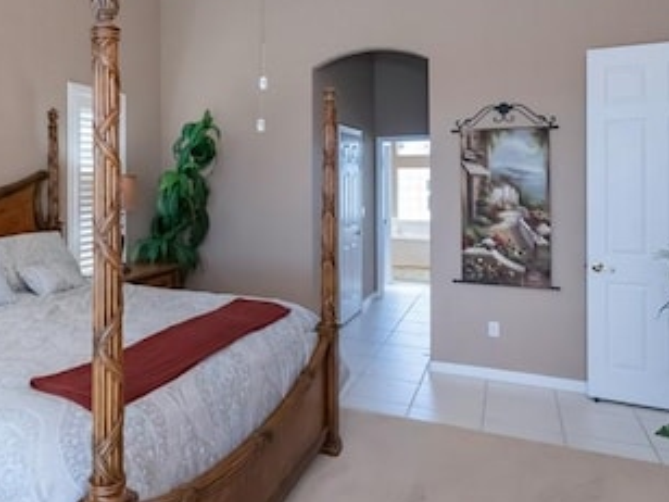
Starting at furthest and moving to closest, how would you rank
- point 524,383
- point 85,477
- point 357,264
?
point 357,264
point 524,383
point 85,477

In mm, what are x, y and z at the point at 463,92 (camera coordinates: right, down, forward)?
(968, -1264, 4700)

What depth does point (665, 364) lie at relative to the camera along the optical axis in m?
4.37

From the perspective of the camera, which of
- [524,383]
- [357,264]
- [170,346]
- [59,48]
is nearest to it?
[170,346]

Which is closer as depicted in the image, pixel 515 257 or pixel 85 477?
pixel 85 477

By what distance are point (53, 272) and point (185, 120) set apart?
2.48 m

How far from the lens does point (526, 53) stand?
454cm

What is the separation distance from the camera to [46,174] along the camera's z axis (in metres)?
3.97

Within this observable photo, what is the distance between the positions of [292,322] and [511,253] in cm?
227

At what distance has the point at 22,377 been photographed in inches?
76.9

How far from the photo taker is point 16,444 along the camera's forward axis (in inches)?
62.5

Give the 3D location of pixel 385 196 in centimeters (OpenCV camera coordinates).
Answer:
(63, -78, 821)

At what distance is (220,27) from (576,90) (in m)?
3.03

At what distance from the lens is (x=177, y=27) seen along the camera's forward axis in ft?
17.5

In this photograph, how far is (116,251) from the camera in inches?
57.9

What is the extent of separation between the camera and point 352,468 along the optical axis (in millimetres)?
3318

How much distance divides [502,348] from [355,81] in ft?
11.1

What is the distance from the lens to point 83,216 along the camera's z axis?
4375 millimetres

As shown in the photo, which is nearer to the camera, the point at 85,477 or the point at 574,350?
the point at 85,477

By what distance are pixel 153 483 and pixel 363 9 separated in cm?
419

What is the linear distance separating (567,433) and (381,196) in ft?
14.8

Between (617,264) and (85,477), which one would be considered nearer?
(85,477)

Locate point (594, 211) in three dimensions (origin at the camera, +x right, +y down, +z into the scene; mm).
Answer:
(1740, -303, 4416)
